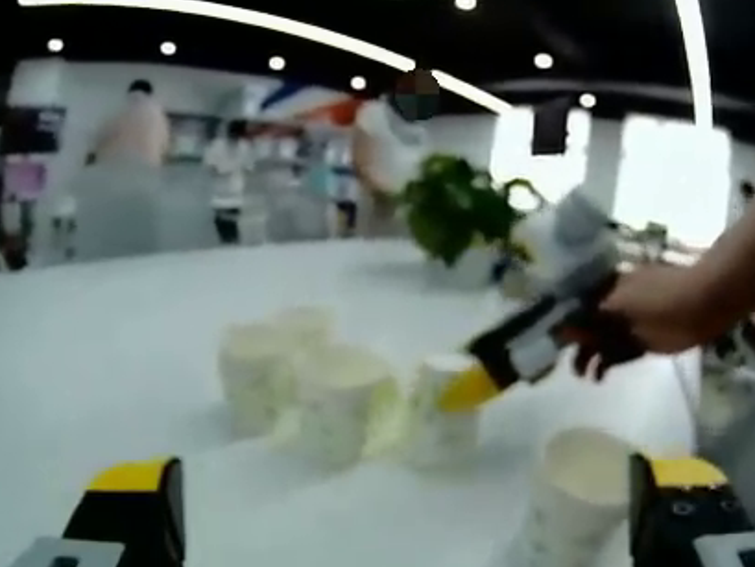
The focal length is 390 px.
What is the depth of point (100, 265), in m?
0.81
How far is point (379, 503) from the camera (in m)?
0.27
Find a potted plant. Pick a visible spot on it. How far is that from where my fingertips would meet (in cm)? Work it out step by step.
Where the fingertips would meet: at (387, 445), depth ≈ 12.4 cm
Potted plant: at (460, 217), depth ≈ 82.7 cm
Forward = object depth - fingertip depth = 82.7 - 12.4 = 70.3 cm
Right of the fingertips ≈ 14.2 cm
Down from the fingertips ≈ -21.5 cm
Total distance = √(forward² + right² + down²) = √(70.3² + 14.2² + (-21.5)²) = 74.9 cm
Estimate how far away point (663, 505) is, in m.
0.07
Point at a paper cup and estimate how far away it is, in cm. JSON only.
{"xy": [349, 394], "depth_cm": 27.6}
